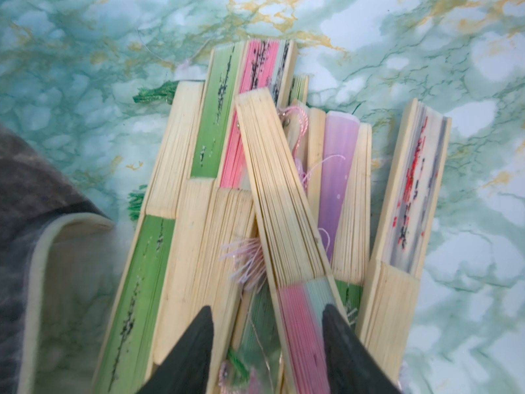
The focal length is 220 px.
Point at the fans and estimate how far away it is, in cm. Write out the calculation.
Pixel: (274, 191)
Edge pixels: (262, 247), (319, 236)
Apparent size = sqrt((319 - 262)**2 + (247 - 236)**2) = 58 px
True size ~ 3.1 cm
Depth = focal length * true size / apparent size = 220 * 3.1 / 58 = 11.8 cm
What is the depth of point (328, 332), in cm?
8.5
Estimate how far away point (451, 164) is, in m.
0.160
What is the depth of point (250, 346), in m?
0.114
